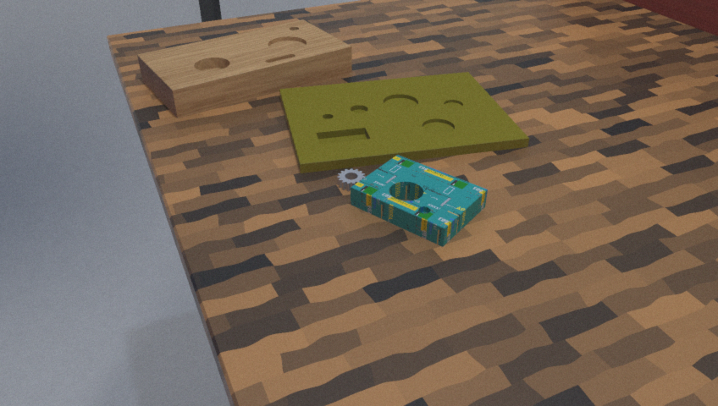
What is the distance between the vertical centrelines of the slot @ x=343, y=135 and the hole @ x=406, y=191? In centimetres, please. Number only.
11.6
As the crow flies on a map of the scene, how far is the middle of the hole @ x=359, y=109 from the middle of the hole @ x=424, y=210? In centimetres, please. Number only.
19.0
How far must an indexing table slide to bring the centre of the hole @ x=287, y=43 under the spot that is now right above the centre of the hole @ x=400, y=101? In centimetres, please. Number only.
16.5
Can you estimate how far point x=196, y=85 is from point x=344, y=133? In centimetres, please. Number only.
16.0
